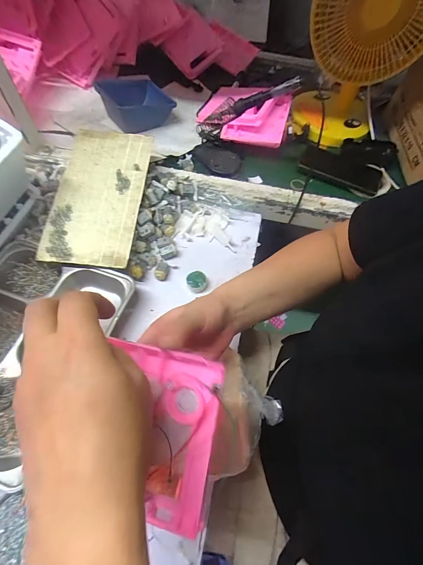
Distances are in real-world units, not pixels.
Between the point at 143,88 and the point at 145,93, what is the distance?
0.062ft

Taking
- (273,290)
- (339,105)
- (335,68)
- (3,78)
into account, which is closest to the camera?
(273,290)

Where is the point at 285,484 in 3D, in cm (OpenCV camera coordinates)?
(9.6, 26.4, 34.6)

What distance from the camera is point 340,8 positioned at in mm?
495

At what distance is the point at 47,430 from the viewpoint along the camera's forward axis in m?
0.129

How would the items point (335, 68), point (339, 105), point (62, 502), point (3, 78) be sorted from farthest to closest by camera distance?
point (339, 105), point (335, 68), point (3, 78), point (62, 502)

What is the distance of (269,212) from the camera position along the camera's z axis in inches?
22.15

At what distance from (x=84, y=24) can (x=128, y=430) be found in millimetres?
920

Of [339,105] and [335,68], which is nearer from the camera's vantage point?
[335,68]

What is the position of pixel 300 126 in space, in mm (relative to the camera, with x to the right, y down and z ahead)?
(197, -340, 644)

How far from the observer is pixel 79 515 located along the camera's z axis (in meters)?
0.113

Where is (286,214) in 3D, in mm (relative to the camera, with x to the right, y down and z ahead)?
(148, -128, 560)

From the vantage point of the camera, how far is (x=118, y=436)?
130 millimetres

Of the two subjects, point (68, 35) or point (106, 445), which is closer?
point (106, 445)

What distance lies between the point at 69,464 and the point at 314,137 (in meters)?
0.736

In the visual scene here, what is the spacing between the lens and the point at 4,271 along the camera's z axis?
0.418 m

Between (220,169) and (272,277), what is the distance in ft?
1.084

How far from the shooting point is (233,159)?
1.974ft

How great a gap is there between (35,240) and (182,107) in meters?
0.477

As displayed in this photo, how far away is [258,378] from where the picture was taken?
0.448 metres

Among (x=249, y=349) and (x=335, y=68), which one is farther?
(x=335, y=68)

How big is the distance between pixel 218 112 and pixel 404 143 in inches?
15.90

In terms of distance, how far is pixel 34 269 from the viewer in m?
0.433
